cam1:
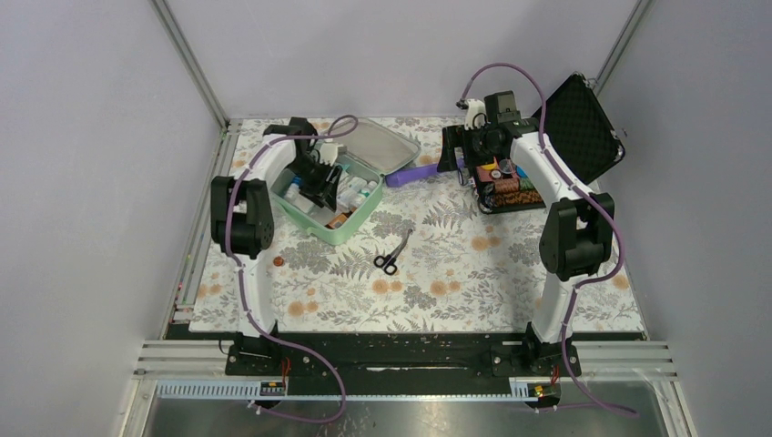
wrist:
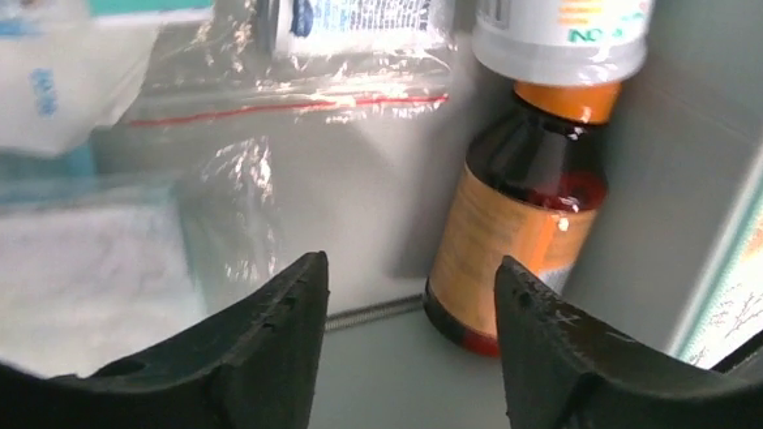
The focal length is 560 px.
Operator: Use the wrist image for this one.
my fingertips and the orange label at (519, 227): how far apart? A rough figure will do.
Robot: 4 cm
